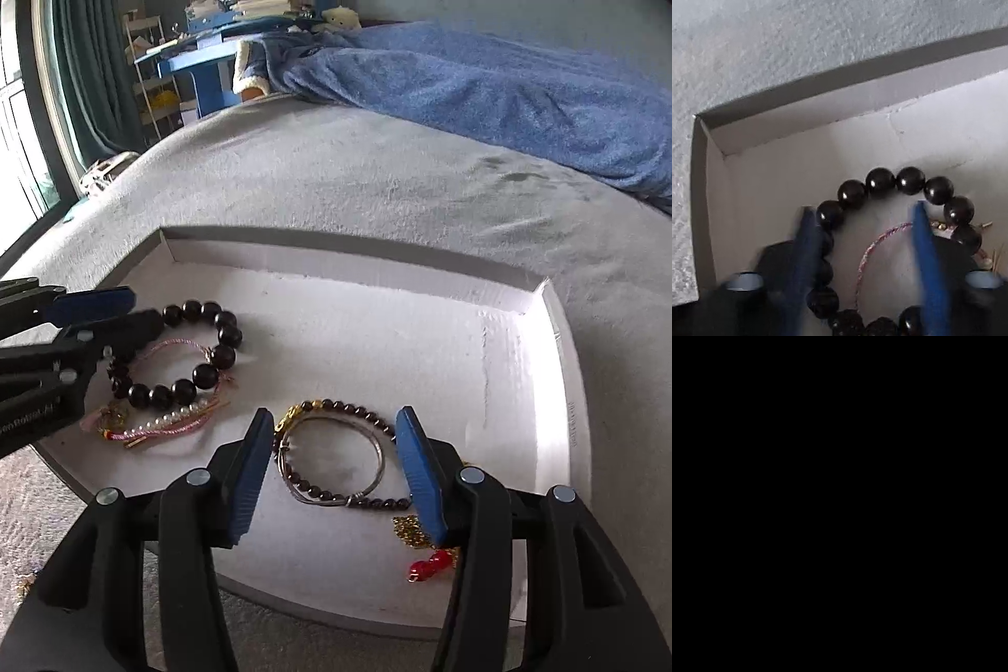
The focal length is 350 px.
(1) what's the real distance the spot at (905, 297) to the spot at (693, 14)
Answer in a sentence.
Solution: The spot at (905, 297) and the spot at (693, 14) are 13 inches apart.
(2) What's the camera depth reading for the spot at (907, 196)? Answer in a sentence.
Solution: The photo places the spot at (907, 196) at a depth of 7 inches.
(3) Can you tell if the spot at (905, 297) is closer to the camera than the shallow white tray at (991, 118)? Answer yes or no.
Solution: Yes
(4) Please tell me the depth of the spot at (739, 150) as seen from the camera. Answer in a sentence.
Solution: Measured from the camera, the spot at (739, 150) is 8 inches away.
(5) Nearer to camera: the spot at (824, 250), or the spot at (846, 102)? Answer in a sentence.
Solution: From the camera's viewpoint, the closer of the spot at (824, 250) and the spot at (846, 102) is the spot at (824, 250).
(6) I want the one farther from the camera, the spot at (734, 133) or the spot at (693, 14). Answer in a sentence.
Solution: As for the spot at (734, 133) and the spot at (693, 14), the farther away is the spot at (693, 14).
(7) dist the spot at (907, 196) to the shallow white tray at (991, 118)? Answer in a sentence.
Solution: Taking depth into account, the spot at (907, 196) and the shallow white tray at (991, 118) are 3 inches apart.
